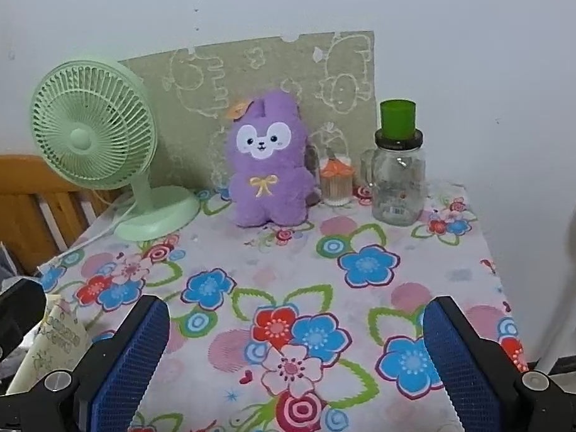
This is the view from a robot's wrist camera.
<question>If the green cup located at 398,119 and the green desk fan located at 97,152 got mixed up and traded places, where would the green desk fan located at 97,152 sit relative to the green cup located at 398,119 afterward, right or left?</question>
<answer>right</answer>
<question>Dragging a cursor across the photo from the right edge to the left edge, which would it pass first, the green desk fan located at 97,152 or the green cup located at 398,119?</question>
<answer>the green cup</answer>
